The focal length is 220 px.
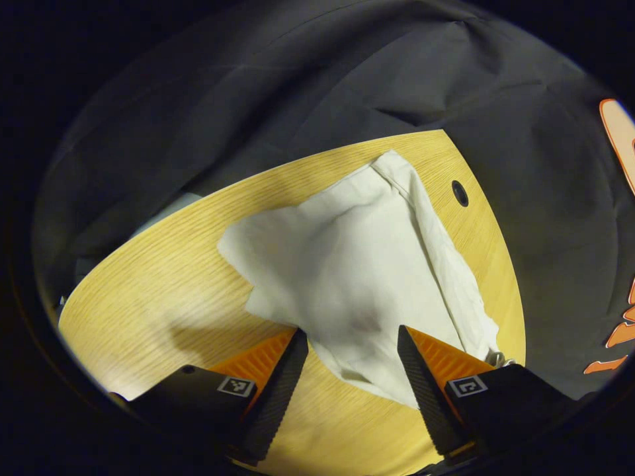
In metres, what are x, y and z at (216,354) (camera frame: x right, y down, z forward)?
(-0.077, 0.092, 0.118)

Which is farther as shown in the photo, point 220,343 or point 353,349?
point 353,349

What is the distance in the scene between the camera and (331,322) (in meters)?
0.157

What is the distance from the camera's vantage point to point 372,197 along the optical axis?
0.707ft

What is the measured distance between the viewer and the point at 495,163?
1.059 ft

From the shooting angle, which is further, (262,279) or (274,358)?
(262,279)

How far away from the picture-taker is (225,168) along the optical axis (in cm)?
40.6

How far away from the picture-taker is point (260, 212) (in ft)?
0.541

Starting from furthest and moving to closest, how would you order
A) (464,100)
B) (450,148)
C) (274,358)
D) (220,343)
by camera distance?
1. (450,148)
2. (464,100)
3. (220,343)
4. (274,358)

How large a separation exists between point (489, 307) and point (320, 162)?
1.350 feet

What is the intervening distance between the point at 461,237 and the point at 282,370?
33.3 cm

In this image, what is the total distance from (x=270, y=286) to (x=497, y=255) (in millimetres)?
481

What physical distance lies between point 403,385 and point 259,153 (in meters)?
0.490

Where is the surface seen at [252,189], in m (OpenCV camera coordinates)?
(-0.056, -0.046, 0.168)

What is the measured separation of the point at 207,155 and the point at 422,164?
0.377 metres

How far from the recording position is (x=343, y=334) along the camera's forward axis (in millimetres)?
157

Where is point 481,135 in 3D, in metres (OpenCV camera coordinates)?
(0.350, -0.270, 0.312)

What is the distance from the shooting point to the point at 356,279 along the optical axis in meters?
0.177

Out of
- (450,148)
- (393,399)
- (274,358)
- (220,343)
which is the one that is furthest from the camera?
(450,148)

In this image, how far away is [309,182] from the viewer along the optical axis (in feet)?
0.633

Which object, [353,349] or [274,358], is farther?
[353,349]

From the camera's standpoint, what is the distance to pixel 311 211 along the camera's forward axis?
182 mm

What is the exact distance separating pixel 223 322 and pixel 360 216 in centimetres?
15.8
